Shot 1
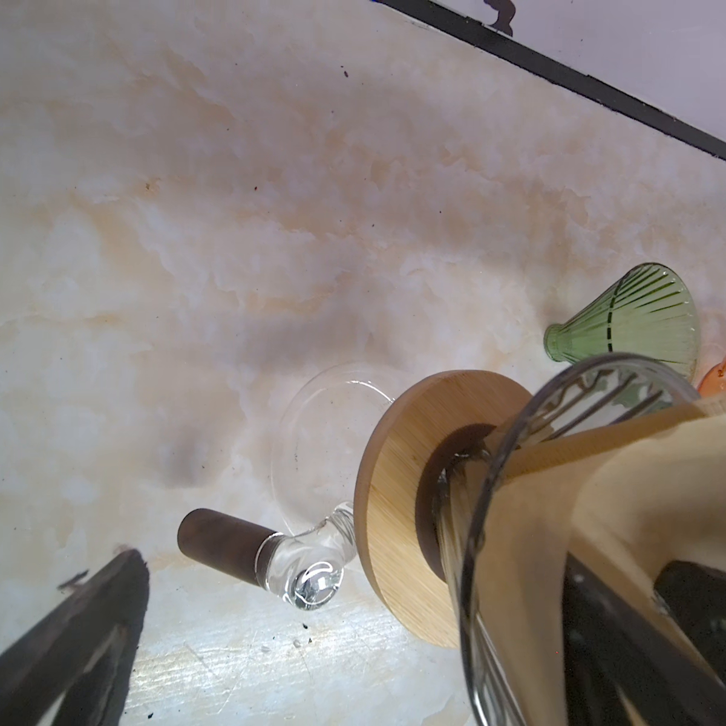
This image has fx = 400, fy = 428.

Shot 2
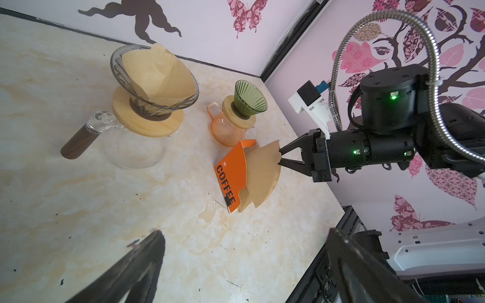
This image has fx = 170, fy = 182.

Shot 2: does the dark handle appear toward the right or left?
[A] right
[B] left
B
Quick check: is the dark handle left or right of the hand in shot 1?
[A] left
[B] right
A
